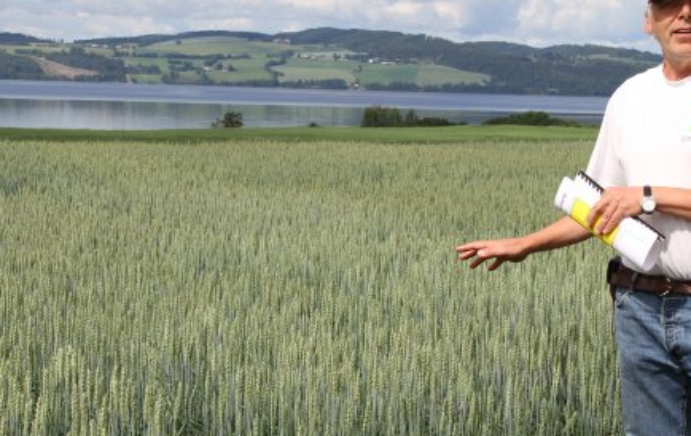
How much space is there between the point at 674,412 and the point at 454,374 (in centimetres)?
149

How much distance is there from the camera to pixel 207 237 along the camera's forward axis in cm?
1132

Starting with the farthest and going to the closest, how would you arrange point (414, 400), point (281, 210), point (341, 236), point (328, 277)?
1. point (281, 210)
2. point (341, 236)
3. point (328, 277)
4. point (414, 400)

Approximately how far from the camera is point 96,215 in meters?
13.3

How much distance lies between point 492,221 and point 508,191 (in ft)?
14.3

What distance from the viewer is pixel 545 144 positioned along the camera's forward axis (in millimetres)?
37654

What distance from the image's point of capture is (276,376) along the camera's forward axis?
16.8 ft

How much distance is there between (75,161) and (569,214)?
19.4 m

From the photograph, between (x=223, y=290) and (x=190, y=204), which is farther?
(x=190, y=204)

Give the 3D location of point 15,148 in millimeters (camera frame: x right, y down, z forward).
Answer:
(-7473, -1576, 25370)

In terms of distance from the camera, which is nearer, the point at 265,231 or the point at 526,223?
the point at 265,231

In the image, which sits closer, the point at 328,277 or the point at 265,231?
the point at 328,277

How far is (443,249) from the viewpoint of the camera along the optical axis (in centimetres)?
1110

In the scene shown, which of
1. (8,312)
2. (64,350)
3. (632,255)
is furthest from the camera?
(8,312)

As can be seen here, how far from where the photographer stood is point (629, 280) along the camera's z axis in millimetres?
4179

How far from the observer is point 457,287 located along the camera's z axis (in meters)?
8.30

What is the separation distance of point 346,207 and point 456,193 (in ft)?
10.9

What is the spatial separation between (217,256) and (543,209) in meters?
7.76

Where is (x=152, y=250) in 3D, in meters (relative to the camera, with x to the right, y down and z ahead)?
(-1.78, 0.30, 10.31)

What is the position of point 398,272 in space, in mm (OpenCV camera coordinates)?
(446, 457, 9222)

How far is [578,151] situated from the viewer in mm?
32970

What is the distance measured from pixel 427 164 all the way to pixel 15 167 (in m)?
9.20

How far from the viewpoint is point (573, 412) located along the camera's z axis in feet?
16.7
